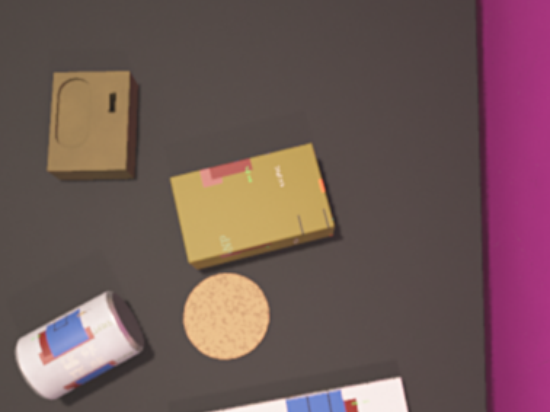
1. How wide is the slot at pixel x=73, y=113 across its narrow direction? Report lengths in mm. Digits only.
40
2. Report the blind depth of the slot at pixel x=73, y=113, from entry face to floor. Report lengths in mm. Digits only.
5
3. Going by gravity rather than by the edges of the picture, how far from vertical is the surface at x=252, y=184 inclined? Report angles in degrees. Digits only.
90
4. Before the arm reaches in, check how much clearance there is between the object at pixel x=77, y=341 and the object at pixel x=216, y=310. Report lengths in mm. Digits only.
47
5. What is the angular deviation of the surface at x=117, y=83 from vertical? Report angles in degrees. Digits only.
90
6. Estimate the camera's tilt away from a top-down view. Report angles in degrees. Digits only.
15
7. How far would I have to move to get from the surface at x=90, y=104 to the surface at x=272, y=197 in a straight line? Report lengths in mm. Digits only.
249
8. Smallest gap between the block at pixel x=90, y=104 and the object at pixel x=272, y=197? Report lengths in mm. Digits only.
56
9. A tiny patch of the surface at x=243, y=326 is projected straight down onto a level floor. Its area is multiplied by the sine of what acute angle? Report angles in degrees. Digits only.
90
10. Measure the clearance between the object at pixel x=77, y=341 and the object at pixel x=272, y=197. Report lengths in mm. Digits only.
87
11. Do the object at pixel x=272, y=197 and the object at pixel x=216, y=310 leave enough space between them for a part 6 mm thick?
Yes
